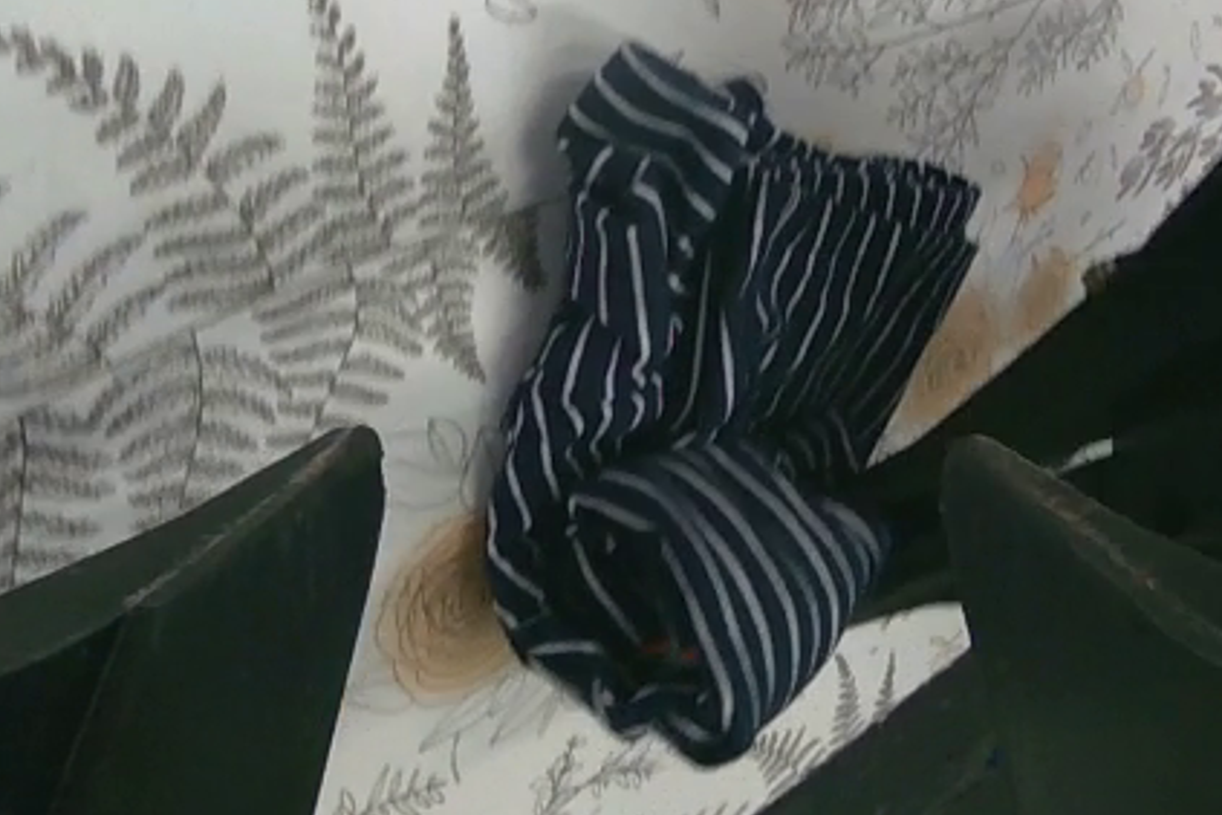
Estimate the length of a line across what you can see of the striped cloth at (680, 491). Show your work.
True size ≈ 11.0 cm
Edge pixels: (613, 729), (783, 134)
Size in pixels = √((783 - 613)² + (729 - 134)²) = 619 px
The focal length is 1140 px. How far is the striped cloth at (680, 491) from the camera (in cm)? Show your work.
Distance = focal length × true size / size in pixels = 1140 × 11.0 / 619 = 20.3 cm
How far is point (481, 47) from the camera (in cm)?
17.8
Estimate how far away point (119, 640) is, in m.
0.081
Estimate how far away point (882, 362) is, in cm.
23.3
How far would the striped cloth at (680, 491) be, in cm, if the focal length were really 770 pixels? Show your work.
Distance = focal length × true size / size in pixels = 770 × 11.0 / 619 = 13.7 cm
